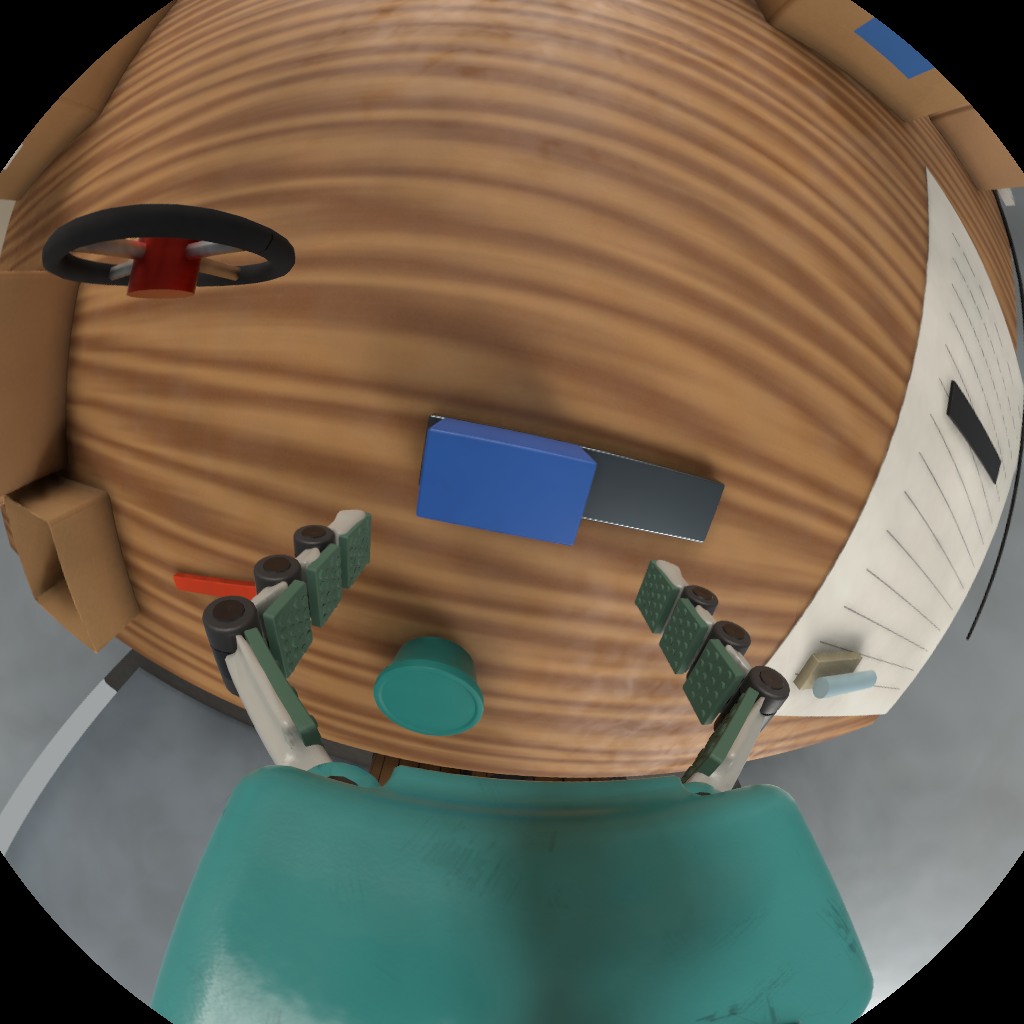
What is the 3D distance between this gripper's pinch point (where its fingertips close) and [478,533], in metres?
0.128

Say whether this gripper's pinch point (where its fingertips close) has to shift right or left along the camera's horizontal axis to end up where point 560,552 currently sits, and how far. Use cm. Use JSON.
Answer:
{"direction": "right", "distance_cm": 3.8}

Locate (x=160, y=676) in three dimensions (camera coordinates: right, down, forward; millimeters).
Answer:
(-2228, 1043, 1416)

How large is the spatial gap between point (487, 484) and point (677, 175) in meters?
0.275

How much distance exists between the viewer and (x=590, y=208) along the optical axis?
190mm

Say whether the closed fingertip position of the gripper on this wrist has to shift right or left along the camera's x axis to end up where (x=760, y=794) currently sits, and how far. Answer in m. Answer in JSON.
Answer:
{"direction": "right", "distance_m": 0.038}

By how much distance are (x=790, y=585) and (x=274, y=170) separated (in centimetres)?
61.2

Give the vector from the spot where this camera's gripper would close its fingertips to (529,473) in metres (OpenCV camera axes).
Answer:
(0.009, -0.040, 0.042)

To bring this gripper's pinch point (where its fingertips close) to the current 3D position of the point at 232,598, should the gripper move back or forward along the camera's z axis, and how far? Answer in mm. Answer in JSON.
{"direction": "back", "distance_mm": 76}

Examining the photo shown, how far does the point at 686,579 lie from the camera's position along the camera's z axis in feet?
0.963

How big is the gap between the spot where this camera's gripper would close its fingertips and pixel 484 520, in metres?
0.055

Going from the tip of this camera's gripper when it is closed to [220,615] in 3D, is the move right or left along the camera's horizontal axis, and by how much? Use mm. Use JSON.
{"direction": "left", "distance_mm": 67}

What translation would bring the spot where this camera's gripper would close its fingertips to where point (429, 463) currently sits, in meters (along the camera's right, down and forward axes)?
(-0.042, -0.046, 0.039)

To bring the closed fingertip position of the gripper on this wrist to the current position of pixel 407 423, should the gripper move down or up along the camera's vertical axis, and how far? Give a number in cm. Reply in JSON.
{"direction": "up", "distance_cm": 8.2}

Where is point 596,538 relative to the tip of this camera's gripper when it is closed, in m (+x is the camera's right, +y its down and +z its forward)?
(0.065, 0.000, 0.129)

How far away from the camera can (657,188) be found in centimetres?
18.1

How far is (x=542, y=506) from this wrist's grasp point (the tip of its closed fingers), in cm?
5.7

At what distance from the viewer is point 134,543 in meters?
0.275

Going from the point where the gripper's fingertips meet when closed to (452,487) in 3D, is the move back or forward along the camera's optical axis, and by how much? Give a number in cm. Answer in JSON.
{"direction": "forward", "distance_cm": 4.4}

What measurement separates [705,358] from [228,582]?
1.499 feet
